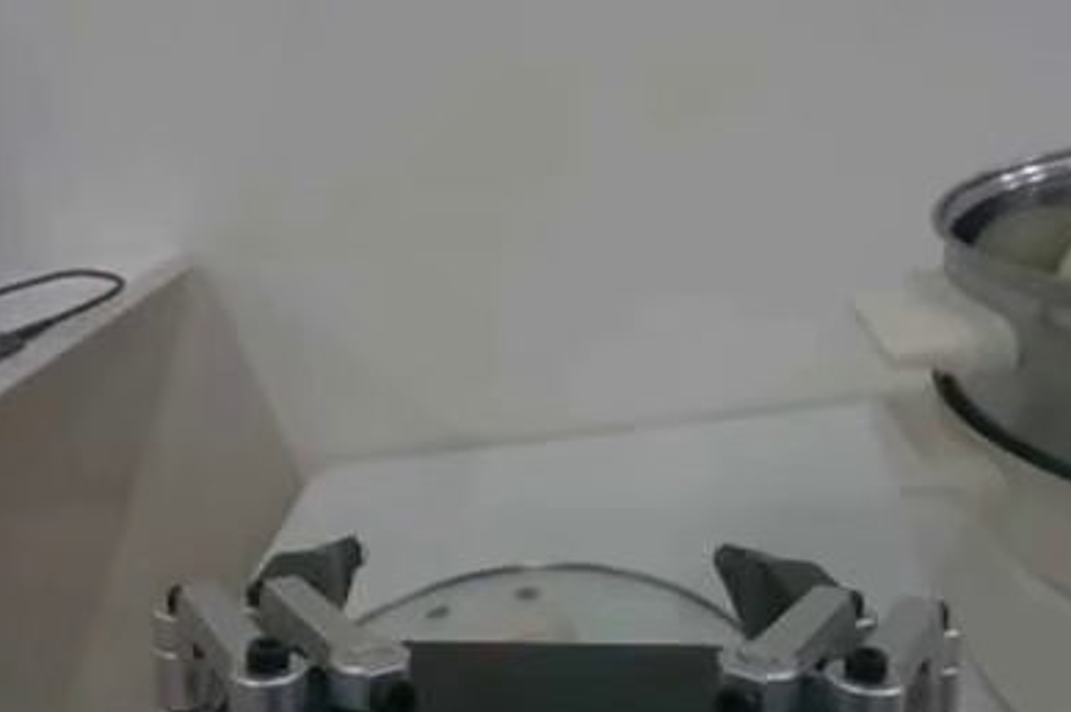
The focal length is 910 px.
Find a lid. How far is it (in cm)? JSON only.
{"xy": [592, 605], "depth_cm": 54.0}
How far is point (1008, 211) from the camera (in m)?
0.448
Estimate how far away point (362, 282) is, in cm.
75.4
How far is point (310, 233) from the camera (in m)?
0.747
